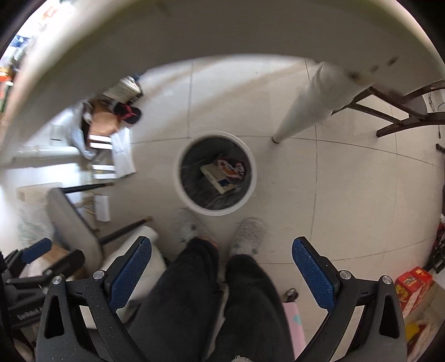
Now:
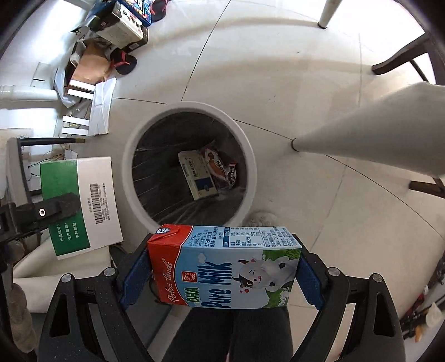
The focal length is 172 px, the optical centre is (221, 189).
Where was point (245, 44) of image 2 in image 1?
[219, 78]
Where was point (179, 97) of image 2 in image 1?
[185, 131]
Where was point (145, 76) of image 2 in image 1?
[151, 121]
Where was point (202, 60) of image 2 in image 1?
[192, 99]
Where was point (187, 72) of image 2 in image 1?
[184, 111]
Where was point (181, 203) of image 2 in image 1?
[214, 197]
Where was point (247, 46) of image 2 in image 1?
[221, 79]
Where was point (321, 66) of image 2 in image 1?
[277, 76]
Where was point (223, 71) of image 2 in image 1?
[210, 104]
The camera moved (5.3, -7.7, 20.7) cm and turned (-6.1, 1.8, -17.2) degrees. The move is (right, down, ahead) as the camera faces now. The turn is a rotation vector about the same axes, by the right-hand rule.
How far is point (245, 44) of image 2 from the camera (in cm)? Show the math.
Match in image 1: (219, 78)
Lens distortion: too large to triangulate
Depth by eye ~ 44.8 cm
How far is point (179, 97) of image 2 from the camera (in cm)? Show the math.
Match in image 1: (185, 131)
Lens distortion: too large to triangulate
Depth by eye ~ 52.6 cm
